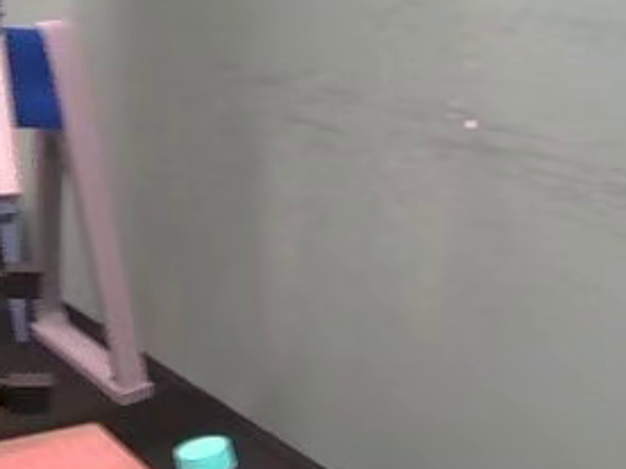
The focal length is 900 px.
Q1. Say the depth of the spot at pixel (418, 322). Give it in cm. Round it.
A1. It's roughly 101 cm from the lens.

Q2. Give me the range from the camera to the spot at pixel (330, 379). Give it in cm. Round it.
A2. 114 cm from the camera.

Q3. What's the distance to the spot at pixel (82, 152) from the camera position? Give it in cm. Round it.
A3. Estimated at 63 cm.

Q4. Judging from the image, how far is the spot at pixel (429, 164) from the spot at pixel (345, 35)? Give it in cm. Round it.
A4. Best guess: 20 cm.

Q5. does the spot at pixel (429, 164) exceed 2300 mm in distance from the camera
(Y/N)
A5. N

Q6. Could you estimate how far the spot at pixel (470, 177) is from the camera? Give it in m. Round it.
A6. 0.94 m from the camera.

